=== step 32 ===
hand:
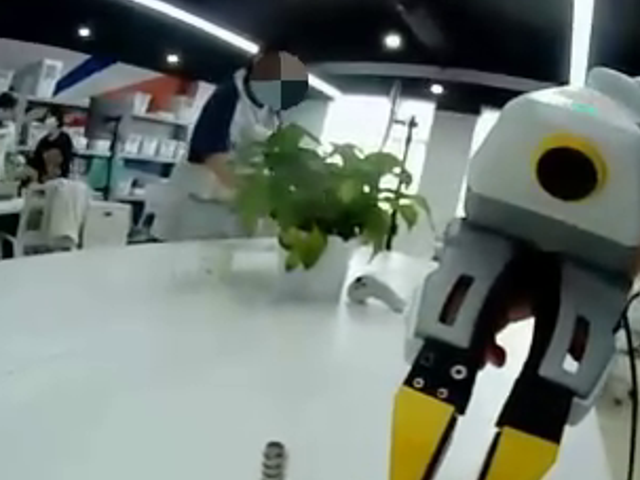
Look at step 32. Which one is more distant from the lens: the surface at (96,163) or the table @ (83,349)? surface at (96,163)
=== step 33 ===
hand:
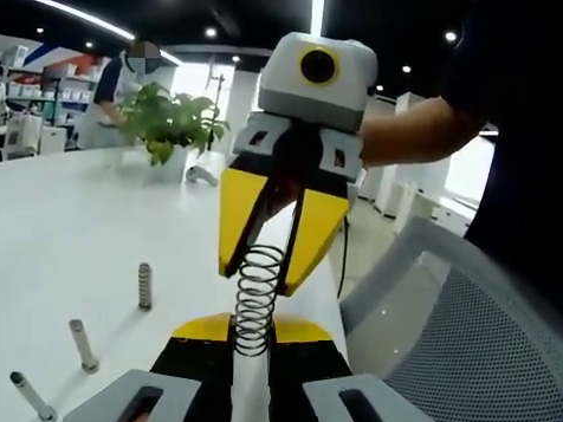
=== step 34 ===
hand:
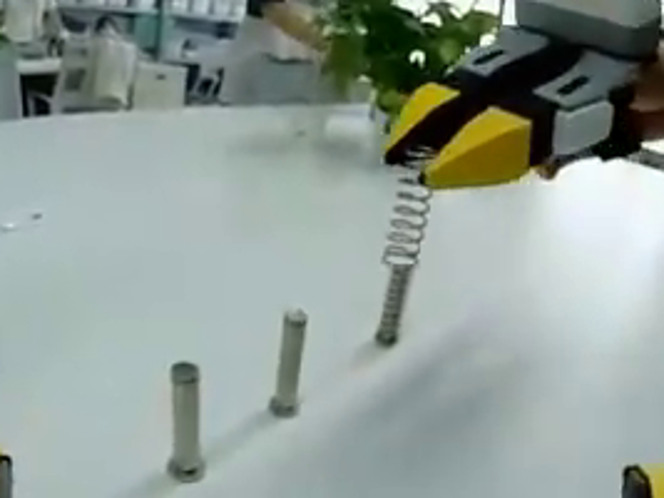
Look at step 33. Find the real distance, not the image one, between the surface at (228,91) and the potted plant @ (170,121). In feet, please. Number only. 14.6
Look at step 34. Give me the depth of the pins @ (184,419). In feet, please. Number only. 0.7
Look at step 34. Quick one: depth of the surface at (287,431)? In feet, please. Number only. 0.8
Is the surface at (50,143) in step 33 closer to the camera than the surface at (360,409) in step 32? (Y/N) N.
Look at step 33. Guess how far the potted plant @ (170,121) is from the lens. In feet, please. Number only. 2.3
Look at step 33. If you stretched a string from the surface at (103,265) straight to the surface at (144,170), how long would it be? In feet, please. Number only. 2.2
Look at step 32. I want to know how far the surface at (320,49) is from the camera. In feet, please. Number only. 16.4
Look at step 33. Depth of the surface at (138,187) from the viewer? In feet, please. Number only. 2.1
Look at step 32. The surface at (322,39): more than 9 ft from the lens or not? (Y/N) Y.
